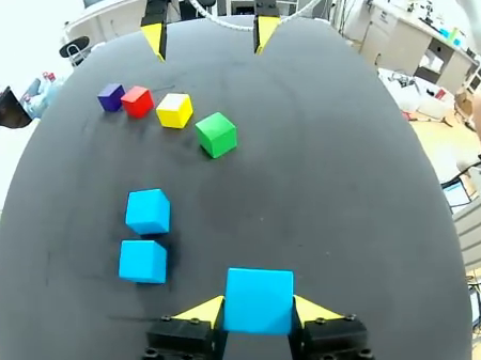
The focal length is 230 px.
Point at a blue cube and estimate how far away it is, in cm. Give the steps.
Pixel: (260, 295)
Endpoints: (224, 299), (293, 303)
Size in the image = √((293 - 224)² + (303 - 299)²) = 69 px
True size ≈ 3.2 cm
Distance = focal length × true size / size in the image = 230 × 3.2 / 69 = 10.7 cm
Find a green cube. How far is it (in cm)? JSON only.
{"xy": [217, 131], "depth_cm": 20.5}
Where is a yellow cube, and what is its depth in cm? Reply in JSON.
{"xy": [174, 110], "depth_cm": 21.8}
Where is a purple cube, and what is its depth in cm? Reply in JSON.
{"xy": [112, 92], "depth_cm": 23.7}
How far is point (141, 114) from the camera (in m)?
0.25
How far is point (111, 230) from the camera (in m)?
0.19
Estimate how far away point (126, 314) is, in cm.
16.2
